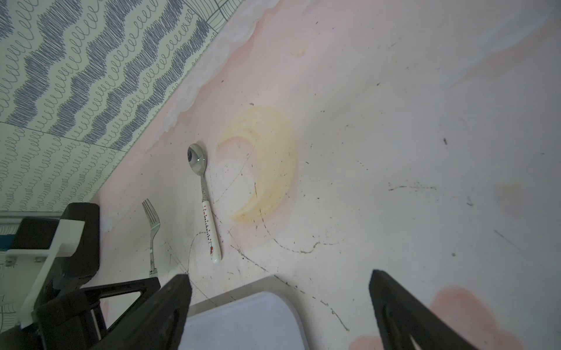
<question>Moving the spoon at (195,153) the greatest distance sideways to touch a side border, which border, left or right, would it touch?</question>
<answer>right</answer>
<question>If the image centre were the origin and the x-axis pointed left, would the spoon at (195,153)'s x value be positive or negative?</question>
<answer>positive</answer>
